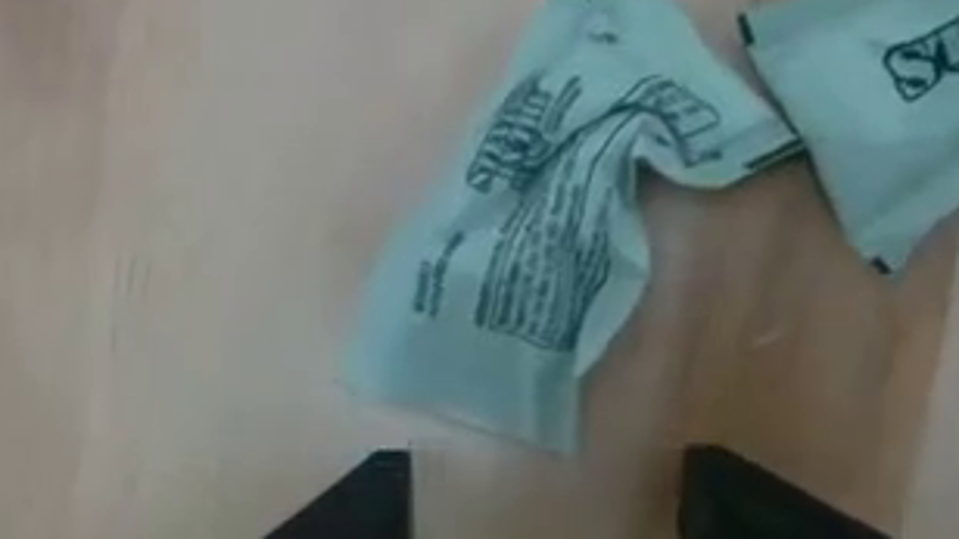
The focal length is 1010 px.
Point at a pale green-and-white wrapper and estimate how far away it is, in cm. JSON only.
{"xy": [515, 260], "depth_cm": 10.4}
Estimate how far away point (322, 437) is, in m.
0.11
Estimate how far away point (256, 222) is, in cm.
11.6
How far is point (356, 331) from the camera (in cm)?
10.9
